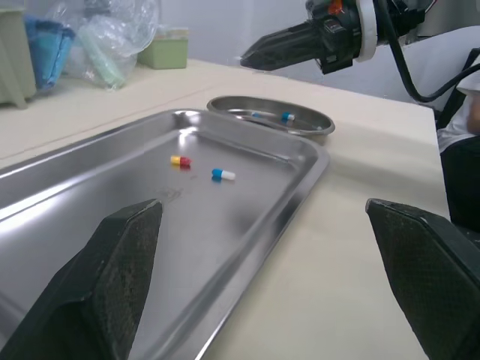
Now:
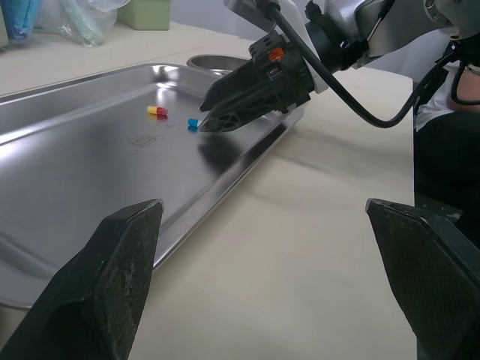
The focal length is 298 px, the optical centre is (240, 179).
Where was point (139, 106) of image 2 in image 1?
[162, 156]
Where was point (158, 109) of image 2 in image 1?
[181, 159]
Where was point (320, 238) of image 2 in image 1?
[361, 312]
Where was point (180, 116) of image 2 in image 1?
[203, 167]
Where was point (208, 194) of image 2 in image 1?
[240, 266]
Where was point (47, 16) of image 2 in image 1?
[73, 62]
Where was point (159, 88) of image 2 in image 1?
[181, 134]
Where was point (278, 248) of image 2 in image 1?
[317, 326]
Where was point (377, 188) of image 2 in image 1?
hidden
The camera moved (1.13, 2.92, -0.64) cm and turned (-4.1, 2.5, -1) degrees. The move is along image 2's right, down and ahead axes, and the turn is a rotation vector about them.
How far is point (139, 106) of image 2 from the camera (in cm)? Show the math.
In image 1: (162, 156)
Lens distortion: small
Corrected for the turn = (162, 156) rotated by (4.1, -2.5, 1) degrees = (148, 132)
Parallax in y = 132 - 106 = 26 px
Pixels from centre = 132 - 179 = -47 px
Depth = (focal length * move down - pixels from centre * move ahead) / parallax = (298 * 2.92 - (-47) * (-0.64)) / 26 = (870.16 - 30.08) / 26 = 840.08 / 26 = 32.3 cm
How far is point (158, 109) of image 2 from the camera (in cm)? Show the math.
In image 1: (181, 159)
Lens distortion: small
Corrected for the turn = (181, 159) rotated by (4.1, -2.5, 1) degrees = (167, 136)
Parallax in y = 136 - 109 = 27 px
Pixels from centre = 136 - 179 = -43 px
Depth = (focal length * move down - pixels from centre * move ahead) / parallax = (298 * 2.92 - (-43) * (-0.64)) / 27 = (870.16 - 27.52) / 27 = 842.64 / 27 = 31.2 cm
